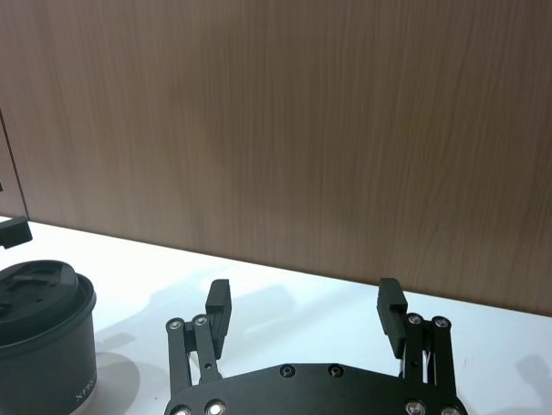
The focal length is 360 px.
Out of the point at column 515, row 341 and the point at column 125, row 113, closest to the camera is the point at column 515, row 341.
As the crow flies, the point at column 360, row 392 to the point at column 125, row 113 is 0.471 m.
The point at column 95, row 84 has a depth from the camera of 0.475 m.
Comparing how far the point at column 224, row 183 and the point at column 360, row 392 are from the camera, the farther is the point at column 224, row 183.
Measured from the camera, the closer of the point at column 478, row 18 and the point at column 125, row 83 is the point at column 478, row 18.
